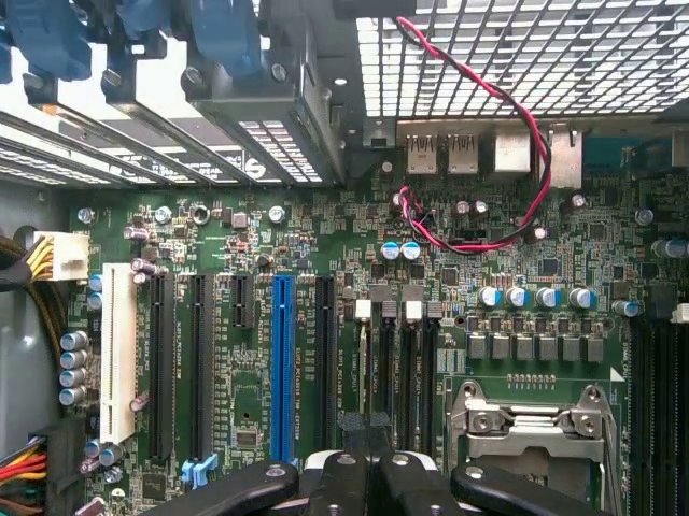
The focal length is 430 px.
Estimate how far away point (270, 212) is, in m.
0.210
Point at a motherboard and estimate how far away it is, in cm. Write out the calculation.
Pixel: (278, 316)
Opposite edges: (85, 332), (632, 331)
Apparent size = sqrt((632 - 85)^2 + (332 - 331)^2) = 547 px
Actual size: about 26.7 cm
Depth = focal length * actual size / apparent size = 430 * 26.7 / 547 = 21.0 cm
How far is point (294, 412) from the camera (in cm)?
20.8
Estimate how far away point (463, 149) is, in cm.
18.7
